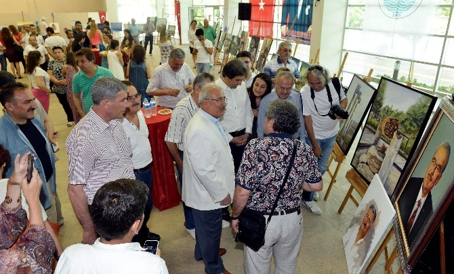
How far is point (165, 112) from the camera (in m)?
4.02
